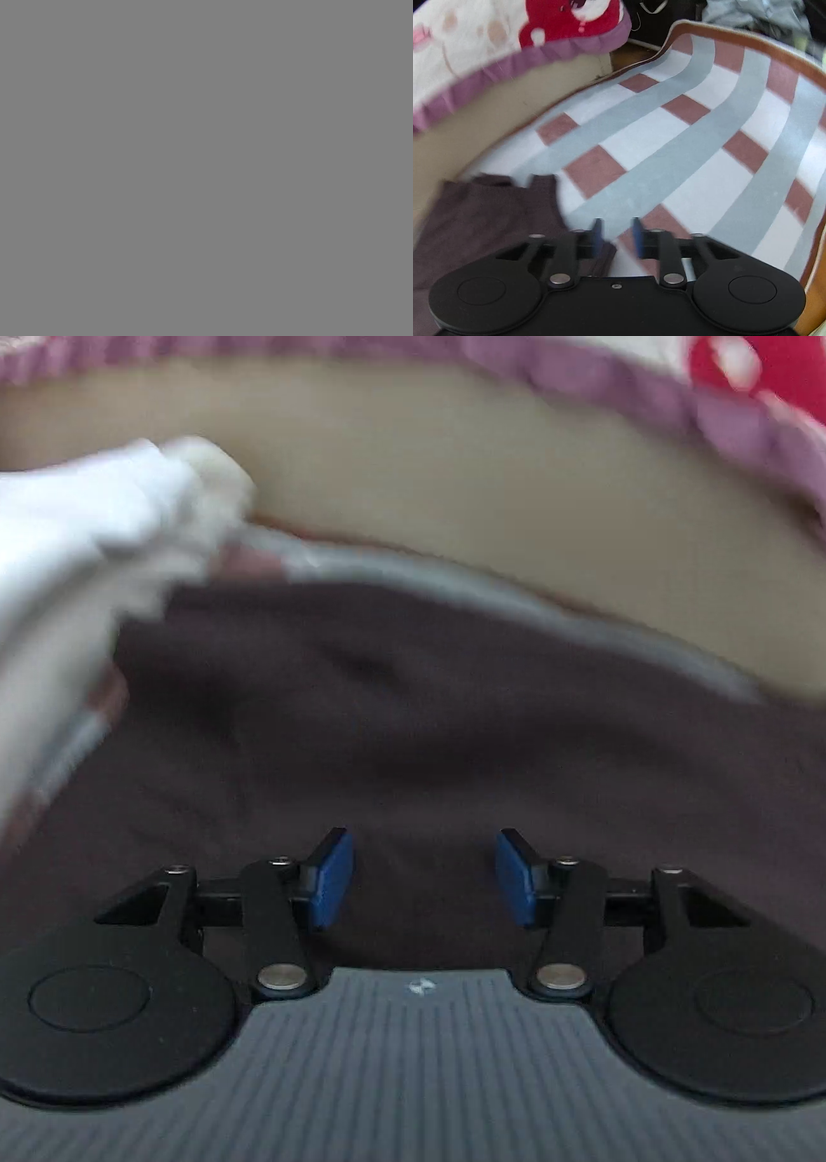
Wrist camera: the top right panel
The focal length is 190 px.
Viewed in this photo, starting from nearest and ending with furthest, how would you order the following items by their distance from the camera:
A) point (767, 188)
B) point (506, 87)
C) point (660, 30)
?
point (767, 188) → point (506, 87) → point (660, 30)

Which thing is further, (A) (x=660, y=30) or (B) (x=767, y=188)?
(A) (x=660, y=30)

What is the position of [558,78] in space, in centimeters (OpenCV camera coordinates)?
(-12.1, -21.2, 35.0)

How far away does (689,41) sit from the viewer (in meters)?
0.36

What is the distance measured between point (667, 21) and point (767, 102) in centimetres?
32.0

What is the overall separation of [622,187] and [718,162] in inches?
5.69

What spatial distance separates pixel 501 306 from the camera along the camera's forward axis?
0.04 metres

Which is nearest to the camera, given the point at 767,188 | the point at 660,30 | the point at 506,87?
the point at 767,188

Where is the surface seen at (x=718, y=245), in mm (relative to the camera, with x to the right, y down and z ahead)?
(48, 31, 78)

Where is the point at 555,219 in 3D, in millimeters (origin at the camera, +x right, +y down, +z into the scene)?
(-80, 50, 241)

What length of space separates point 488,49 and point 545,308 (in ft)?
1.17

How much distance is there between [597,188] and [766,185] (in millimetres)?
246

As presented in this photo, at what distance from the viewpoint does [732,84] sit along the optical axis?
0.32m

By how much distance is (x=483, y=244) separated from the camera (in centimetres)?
22.8

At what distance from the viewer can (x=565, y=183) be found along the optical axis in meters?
0.27

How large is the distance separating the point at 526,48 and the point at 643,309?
38.4 cm

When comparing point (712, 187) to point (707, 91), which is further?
point (707, 91)

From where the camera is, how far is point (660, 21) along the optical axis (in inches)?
14.80

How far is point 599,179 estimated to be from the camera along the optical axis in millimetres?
265

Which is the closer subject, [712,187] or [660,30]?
[712,187]

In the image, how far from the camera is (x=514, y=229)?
0.24 metres

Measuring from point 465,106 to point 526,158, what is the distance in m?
0.17

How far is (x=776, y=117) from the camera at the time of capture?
0.27m
